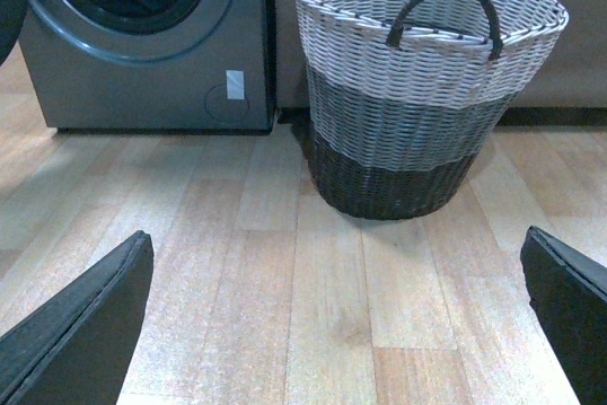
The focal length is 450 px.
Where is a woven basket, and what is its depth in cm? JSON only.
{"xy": [411, 94], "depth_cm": 68.1}
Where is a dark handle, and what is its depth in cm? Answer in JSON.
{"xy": [396, 32], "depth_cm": 61.6}
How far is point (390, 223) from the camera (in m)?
0.87
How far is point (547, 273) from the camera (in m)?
0.09
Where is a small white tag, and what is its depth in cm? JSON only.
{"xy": [236, 77], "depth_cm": 95.6}
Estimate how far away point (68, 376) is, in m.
0.07
